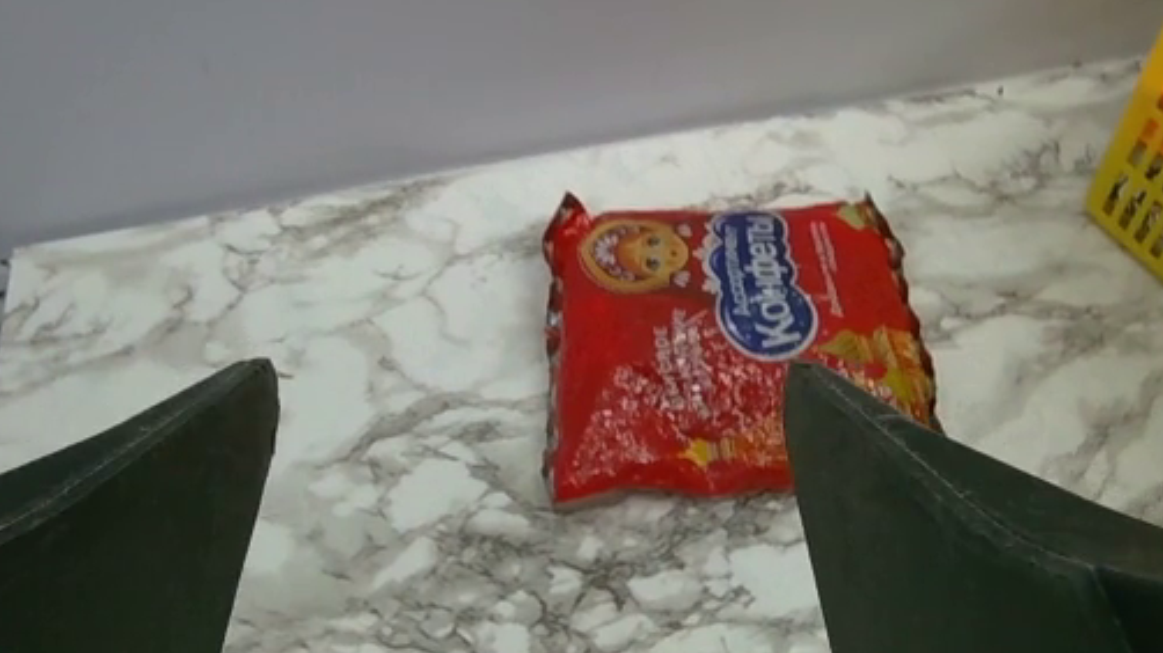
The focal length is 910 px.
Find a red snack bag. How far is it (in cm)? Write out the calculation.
Position in the image: (684, 313)
Edges: (547, 349), (923, 349)
Size in pixels = 923 − 547 = 376 px
Physical size ≈ 23.2 cm
Distance from the camera = focal length × physical size / size in pixels = 910 × 23.2 / 376 = 56.1 cm
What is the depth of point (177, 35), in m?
0.55
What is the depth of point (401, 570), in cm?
51.1
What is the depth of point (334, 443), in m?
0.56
